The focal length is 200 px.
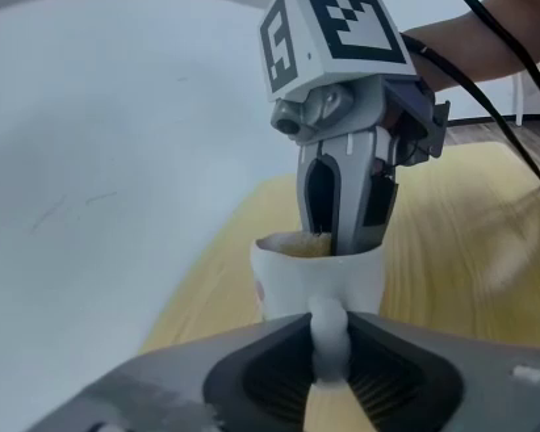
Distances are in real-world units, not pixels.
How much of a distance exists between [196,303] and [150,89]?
409 mm

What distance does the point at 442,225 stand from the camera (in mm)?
201

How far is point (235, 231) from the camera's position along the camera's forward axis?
43.4 cm

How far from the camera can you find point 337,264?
0.366 feet

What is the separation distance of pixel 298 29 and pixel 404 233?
10.05 inches

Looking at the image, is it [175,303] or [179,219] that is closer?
[175,303]

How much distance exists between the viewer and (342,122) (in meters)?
0.106

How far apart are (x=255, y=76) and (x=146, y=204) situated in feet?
1.807

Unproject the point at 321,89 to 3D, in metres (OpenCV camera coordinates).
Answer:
(0.028, -0.078, 0.106)

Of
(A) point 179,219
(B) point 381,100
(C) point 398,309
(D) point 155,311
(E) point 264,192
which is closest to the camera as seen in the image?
(B) point 381,100

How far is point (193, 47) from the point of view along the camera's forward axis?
1.355 ft

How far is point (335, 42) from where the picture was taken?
72 millimetres

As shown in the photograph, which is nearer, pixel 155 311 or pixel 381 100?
pixel 381 100

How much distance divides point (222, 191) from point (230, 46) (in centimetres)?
45.6

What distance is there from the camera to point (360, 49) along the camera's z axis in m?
0.074

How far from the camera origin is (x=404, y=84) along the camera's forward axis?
81 mm

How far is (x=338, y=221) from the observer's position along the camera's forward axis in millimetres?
119

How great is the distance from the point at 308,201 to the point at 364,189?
61mm

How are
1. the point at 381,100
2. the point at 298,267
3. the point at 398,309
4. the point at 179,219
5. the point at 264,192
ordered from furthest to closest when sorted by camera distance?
the point at 264,192
the point at 179,219
the point at 398,309
the point at 298,267
the point at 381,100

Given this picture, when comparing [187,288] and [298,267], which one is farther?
[187,288]

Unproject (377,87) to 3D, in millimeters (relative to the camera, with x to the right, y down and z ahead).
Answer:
(51, -66, 79)

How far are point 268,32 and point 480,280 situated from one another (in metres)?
0.296

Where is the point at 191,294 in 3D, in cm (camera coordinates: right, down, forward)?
(-14.4, 13.8, 34.4)
